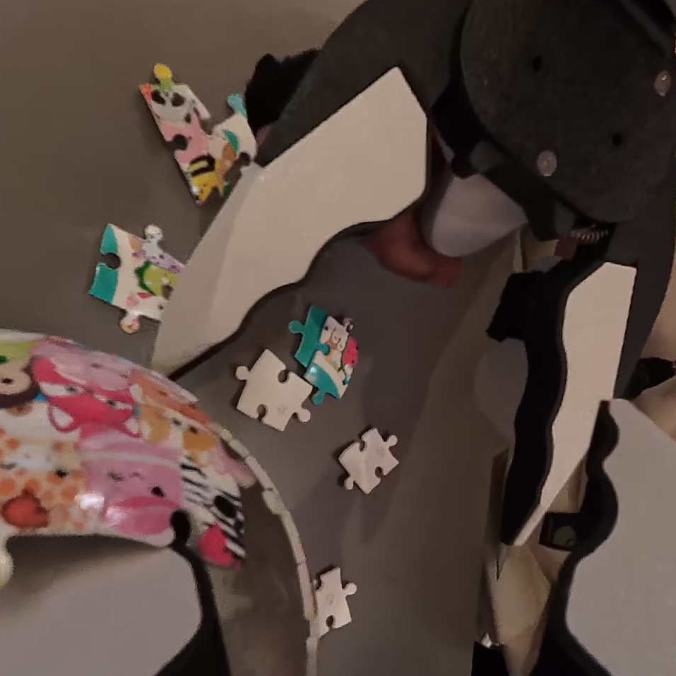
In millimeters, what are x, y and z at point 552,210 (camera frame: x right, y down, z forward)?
(59, -32, 158)

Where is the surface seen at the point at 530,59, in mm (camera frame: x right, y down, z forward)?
(48, -65, 149)

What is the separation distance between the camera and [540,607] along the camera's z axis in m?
0.42

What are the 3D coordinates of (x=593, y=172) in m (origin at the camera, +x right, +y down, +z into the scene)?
(0.069, -0.042, 0.156)

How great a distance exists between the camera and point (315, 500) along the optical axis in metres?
0.26

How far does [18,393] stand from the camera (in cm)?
8.5

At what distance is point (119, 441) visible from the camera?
0.09 meters

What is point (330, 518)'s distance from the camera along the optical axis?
26.2 cm

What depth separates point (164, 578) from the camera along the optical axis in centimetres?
7.6

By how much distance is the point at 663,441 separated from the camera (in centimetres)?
9.9

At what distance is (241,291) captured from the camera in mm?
137

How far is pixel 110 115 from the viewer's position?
0.697ft
